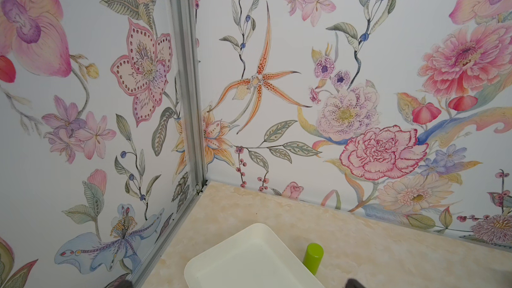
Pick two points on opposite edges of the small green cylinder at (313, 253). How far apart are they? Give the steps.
Physical span ≈ 4.7 cm
Edges: (308, 269), (317, 244)
Span in pixels = √((317 - 308)² + (269 - 244)²) = 27 px
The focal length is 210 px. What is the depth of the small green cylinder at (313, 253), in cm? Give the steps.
Distance from the camera = focal length · physical span / span in pixels = 210 · 4.7 / 27 = 36.6 cm
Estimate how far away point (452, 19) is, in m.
0.334
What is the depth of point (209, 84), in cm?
50.6
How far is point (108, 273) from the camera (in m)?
0.386
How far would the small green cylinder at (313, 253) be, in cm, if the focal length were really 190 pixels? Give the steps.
Distance from the camera = focal length · physical span / span in pixels = 190 · 4.7 / 27 = 33.1 cm
